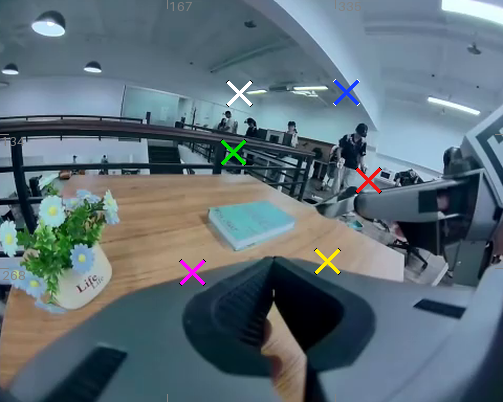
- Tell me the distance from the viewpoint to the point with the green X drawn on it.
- approximately 3.4 m
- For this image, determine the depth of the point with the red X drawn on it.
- approximately 3.7 m
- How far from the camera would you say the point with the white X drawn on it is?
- approximately 5.5 m
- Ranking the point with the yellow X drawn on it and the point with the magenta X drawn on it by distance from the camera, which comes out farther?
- the point with the yellow X drawn on it
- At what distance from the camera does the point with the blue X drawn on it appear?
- approximately 1.9 m
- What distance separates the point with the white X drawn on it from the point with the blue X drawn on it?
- approximately 4.9 m
